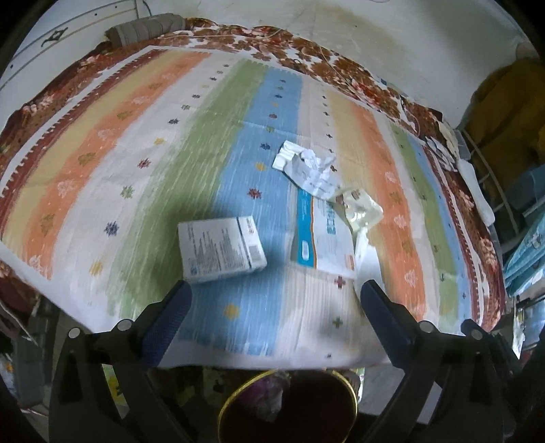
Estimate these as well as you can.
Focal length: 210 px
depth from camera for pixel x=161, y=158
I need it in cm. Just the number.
29.1
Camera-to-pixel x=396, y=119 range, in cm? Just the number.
75.3
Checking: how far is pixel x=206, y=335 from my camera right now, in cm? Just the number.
20.7
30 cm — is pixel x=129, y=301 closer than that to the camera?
Yep
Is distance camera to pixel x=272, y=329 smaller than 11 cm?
Nope
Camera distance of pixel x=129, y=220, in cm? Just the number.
23.3
